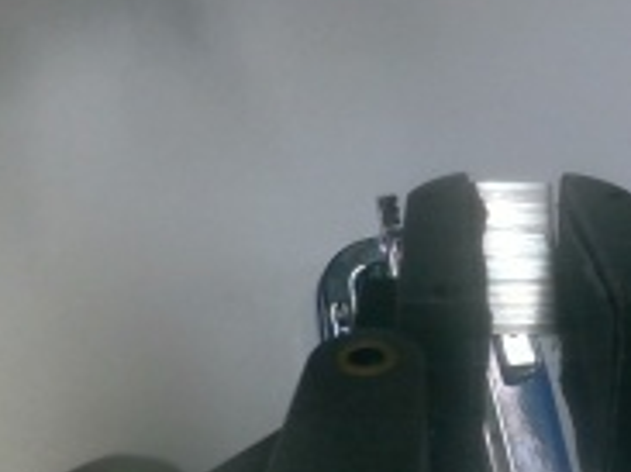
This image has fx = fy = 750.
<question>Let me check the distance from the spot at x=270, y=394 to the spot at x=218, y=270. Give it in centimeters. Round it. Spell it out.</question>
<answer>Four centimetres</answer>
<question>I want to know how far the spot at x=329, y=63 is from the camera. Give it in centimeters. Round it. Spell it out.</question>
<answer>Twenty-eight centimetres</answer>
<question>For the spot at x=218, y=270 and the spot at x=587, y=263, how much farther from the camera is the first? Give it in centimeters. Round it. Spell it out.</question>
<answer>Fifteen centimetres</answer>
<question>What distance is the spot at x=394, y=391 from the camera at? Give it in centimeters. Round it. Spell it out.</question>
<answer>Seven centimetres</answer>
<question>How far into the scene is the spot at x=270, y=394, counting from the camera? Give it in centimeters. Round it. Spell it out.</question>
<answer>Twenty-one centimetres</answer>
